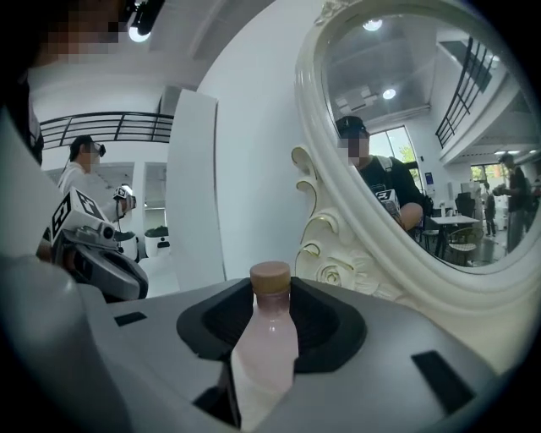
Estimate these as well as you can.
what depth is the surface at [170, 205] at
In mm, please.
Approximately 502mm.
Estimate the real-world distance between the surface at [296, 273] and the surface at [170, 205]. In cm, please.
Approximately 60.1cm.
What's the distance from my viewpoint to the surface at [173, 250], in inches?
Approximately 19.5in.
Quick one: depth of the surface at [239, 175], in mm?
Approximately 474mm.
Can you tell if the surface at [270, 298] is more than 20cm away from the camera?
No.
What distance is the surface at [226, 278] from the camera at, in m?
Approximately 0.642m.
